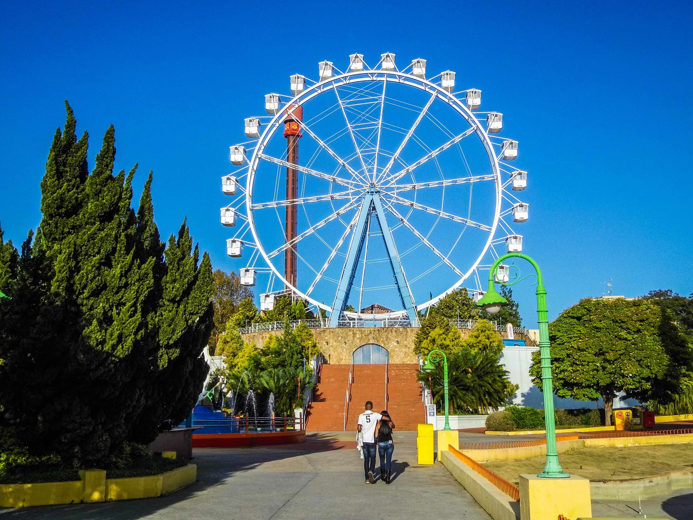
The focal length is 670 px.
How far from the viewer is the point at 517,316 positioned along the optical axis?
7270 centimetres

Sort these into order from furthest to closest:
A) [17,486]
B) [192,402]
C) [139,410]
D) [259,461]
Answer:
[259,461] > [192,402] > [139,410] > [17,486]

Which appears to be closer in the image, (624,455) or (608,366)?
(624,455)

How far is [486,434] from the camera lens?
27.5 metres

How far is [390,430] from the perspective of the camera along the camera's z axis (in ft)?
40.1

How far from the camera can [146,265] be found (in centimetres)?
1140

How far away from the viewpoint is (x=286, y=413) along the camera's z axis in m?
30.0

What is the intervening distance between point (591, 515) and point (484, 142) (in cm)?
3200

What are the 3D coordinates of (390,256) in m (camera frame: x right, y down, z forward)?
(2.51, -0.22, 38.70)

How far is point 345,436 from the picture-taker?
2861cm

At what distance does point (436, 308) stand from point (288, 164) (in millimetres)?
17628

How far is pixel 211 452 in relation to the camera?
68.5 ft

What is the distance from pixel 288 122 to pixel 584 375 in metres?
47.7

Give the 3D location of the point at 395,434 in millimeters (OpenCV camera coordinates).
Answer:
(2103, 7506, 28884)

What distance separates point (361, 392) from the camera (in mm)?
36388

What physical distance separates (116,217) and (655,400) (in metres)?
28.6

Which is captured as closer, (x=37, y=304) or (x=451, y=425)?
(x=37, y=304)

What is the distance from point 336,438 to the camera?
27083 mm

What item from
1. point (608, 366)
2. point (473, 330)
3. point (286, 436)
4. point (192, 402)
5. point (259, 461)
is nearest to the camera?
point (192, 402)

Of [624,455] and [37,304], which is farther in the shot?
[624,455]

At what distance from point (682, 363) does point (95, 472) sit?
91.6 ft

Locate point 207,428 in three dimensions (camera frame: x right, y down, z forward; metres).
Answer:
(-5.53, 6.69, 26.64)

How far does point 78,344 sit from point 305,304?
137 ft
